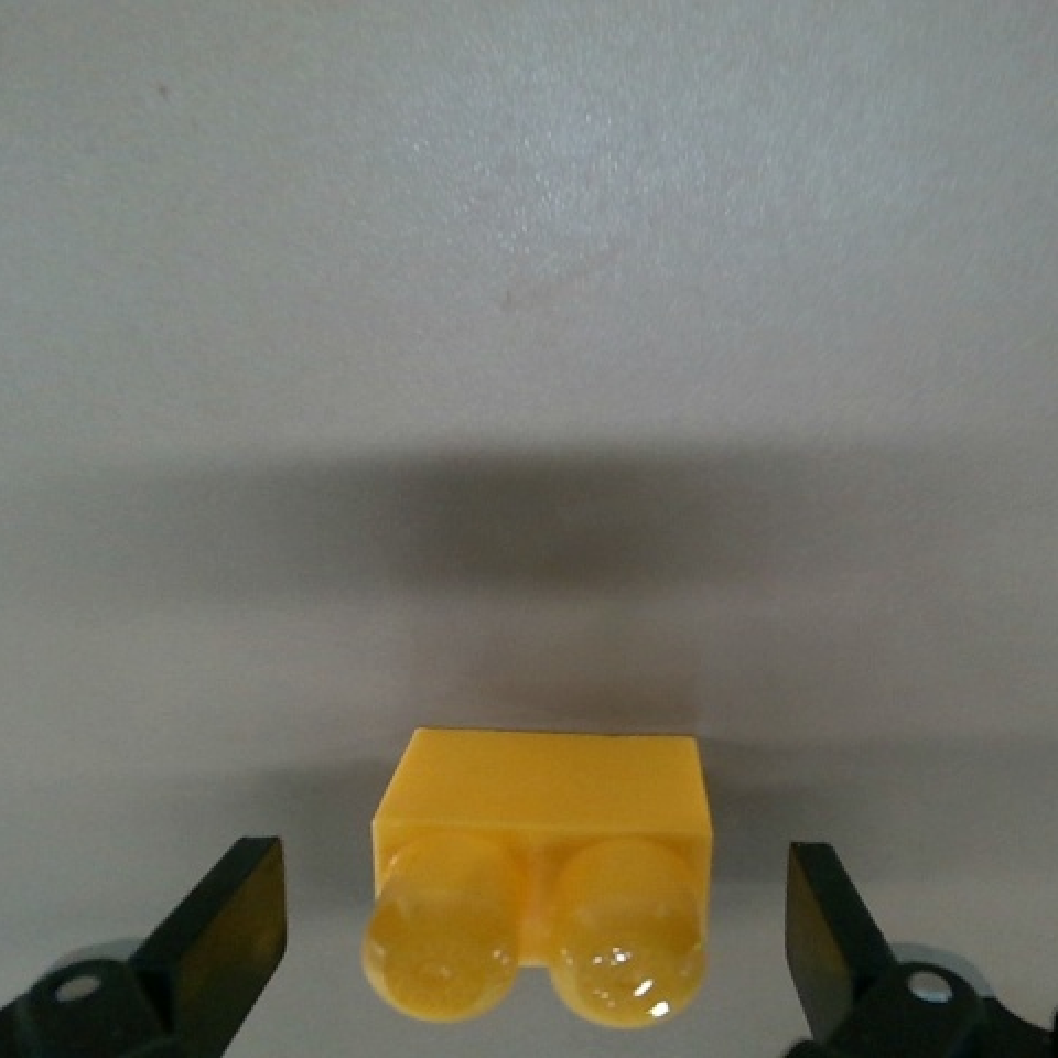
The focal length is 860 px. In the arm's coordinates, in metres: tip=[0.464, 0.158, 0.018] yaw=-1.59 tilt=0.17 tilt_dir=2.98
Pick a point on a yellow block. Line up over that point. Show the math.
Yellow block: pixel (541, 878)
Where the gripper would land: (539, 861)
Error right in the image ≈ 0.002 m
Error up in the image ≈ 0.005 m
Image right, in the arm's axes = (cos(yaw), sin(yaw)) = (cos(-1.59), sin(-1.59)) = (-0.019, -1.000)
Image up, in the arm's axes = (-sin(yaw), cos(yaw)) = (1.000, -0.019)
Move = error right × image right + error up × image up = 0.002 × (-0.019, -1.000) + 0.005 × (1.000, -0.019) = (0.005, -0.002) m
Goal = tip + move = (0.464, 0.158) + (0.005, -0.002) = (0.469, 0.156) m
Length of the move = √(0.005² + (-0.002)²) = 0.005 m
Lined up already (within 0.02 m)? 0.005 < 0.02, so yes
